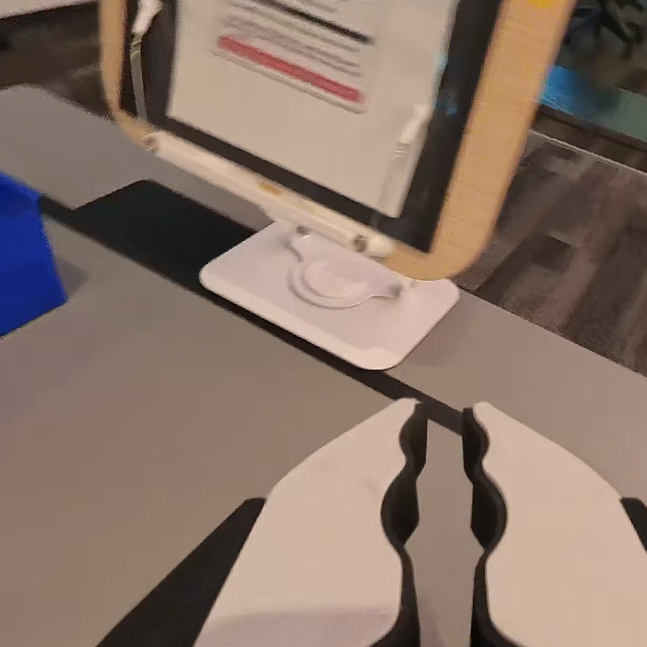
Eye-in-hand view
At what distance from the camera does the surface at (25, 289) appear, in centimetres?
Around 53.5 centimetres.
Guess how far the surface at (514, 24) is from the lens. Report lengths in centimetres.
Somewhere near 33.5 centimetres.
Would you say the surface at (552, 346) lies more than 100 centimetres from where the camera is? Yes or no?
no
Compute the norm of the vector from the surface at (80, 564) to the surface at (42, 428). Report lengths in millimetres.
125 millimetres or so.
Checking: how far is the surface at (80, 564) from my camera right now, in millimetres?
Its depth is about 375 millimetres.
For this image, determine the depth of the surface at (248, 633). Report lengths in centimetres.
Roughly 6.9 centimetres.
